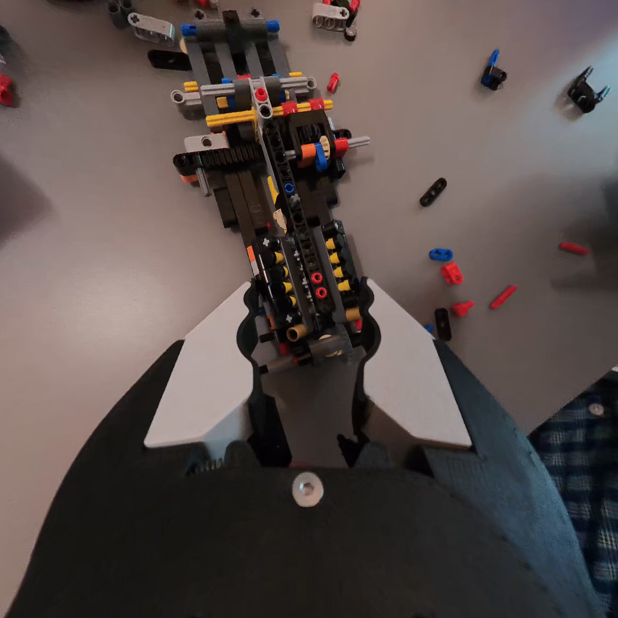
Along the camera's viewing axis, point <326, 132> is 146 millimeters out.
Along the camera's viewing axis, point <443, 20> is 186 millimeters out.
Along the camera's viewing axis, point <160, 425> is 64 millimeters out.
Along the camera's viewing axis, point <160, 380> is 76 millimeters out.
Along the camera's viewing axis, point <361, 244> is 175 millimeters out.
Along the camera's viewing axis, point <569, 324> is 199 millimeters out.
